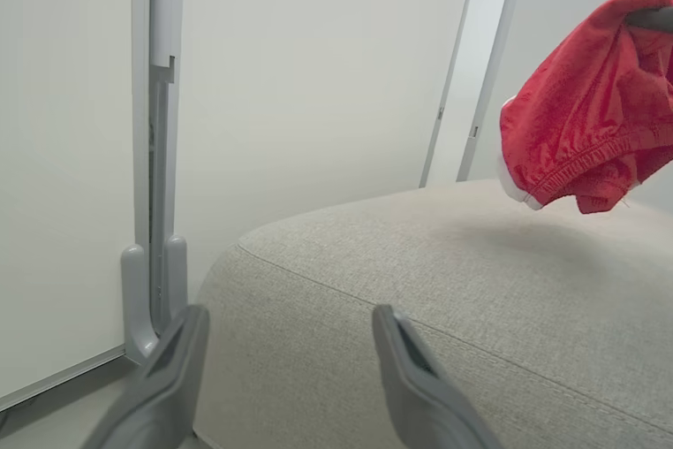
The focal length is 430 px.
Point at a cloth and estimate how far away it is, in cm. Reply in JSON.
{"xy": [598, 112], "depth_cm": 35.9}
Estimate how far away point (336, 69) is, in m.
0.873
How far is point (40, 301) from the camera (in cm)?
54.0
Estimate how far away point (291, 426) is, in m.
0.377
